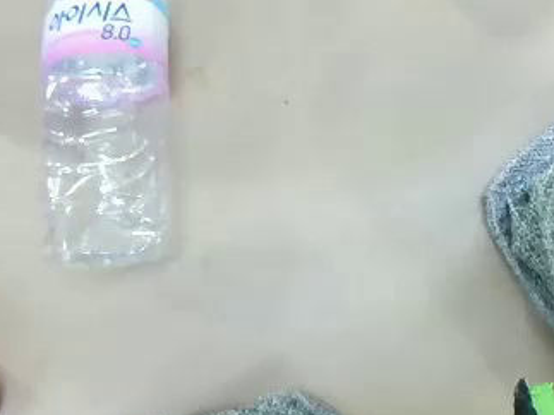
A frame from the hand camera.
Can you tell how far the spot at (x=338, y=120) is from the camera? Round it.
26 cm or so.
Please report the distance between the lens and the spot at (x=103, y=182). Round it.
It's about 24 cm away.
Work out how far the spot at (x=523, y=300) is from the camera's viewpoint. Round it.
Close to 23 cm.
